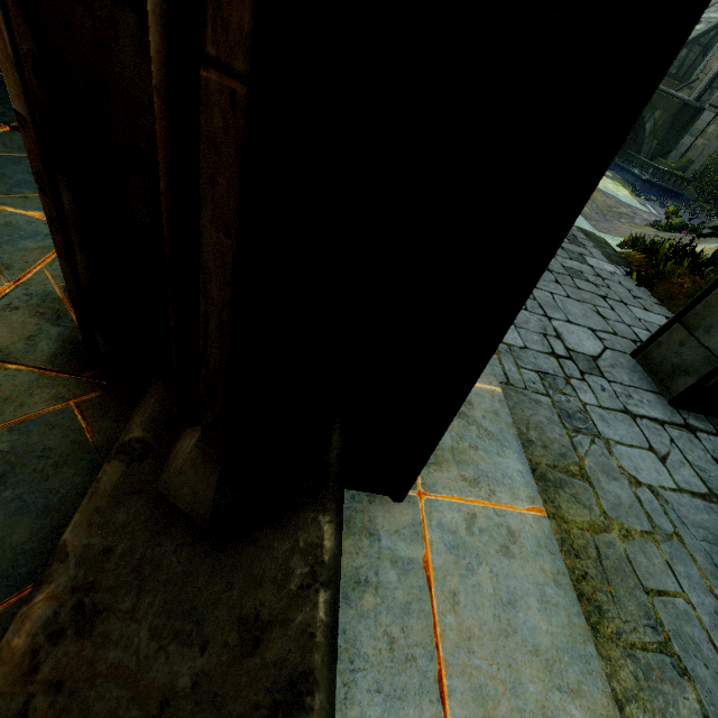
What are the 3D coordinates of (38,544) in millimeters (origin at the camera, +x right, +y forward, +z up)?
(-970, 1087, -562)

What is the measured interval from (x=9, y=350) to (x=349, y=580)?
6.10 ft

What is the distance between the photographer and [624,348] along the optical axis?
534cm

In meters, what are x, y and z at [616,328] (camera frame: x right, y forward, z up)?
(4.12, 5.75, 0.49)

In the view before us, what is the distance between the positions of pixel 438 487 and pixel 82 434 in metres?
1.93

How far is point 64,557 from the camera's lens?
86 centimetres

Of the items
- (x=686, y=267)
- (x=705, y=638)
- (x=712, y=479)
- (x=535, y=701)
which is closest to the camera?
(x=535, y=701)

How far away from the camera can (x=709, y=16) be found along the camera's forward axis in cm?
3092

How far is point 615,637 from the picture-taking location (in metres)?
2.30

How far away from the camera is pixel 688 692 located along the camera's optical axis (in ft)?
7.21

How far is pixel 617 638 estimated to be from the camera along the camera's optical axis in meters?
2.30

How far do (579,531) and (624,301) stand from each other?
18.5 feet

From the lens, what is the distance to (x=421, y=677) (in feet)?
5.32

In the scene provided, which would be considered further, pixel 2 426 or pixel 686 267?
pixel 686 267

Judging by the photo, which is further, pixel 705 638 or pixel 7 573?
pixel 705 638

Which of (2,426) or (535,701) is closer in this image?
(2,426)

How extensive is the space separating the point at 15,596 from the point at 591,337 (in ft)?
20.2

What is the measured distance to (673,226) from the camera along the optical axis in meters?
16.4

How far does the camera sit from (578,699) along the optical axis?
1744 millimetres

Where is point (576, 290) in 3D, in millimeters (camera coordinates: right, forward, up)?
(3853, 6371, 1224)

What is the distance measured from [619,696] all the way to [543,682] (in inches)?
30.7

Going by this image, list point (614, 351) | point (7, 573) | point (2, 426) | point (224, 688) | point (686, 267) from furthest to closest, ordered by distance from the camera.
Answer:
point (686, 267) → point (614, 351) → point (2, 426) → point (7, 573) → point (224, 688)

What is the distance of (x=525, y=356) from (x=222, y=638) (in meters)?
4.29
